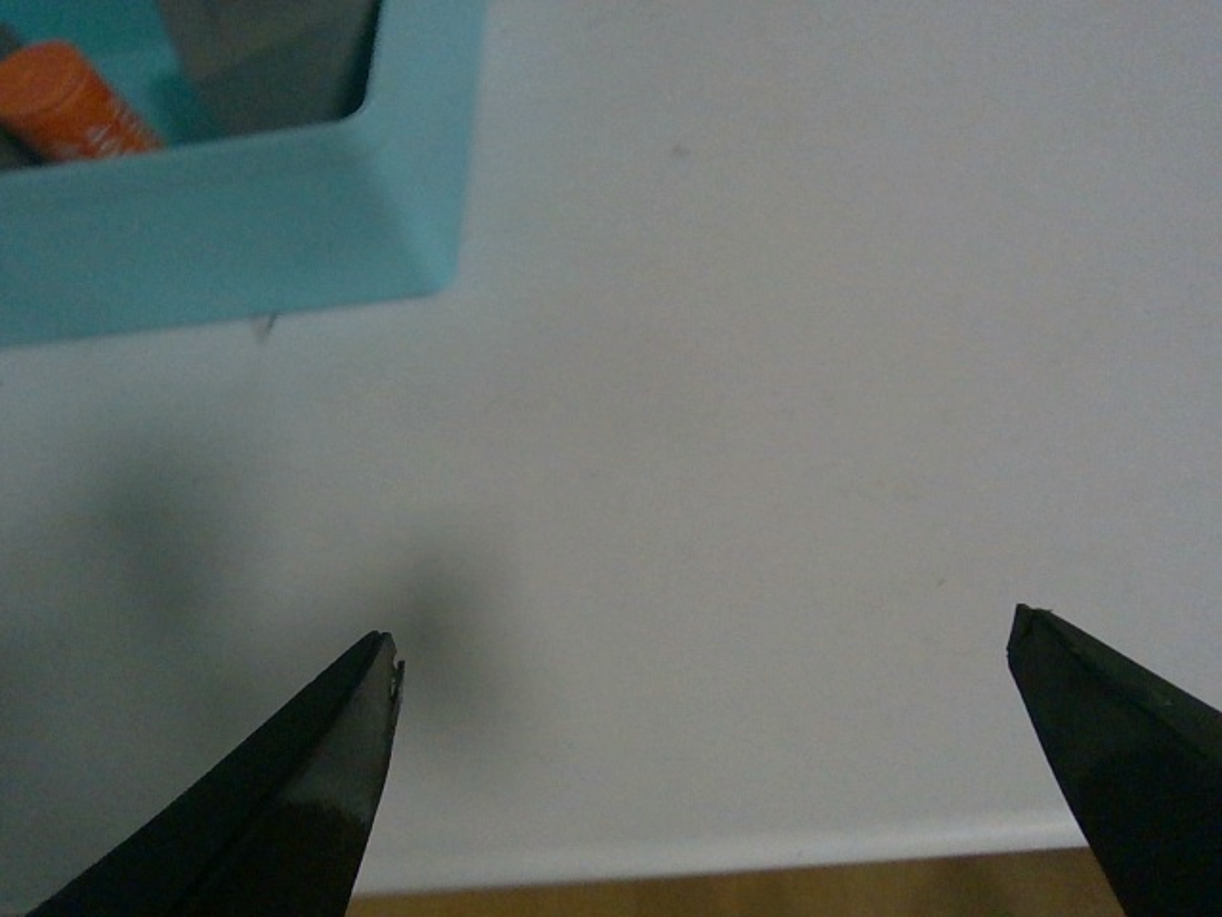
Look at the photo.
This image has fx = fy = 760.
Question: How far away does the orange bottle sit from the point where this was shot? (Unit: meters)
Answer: 0.323

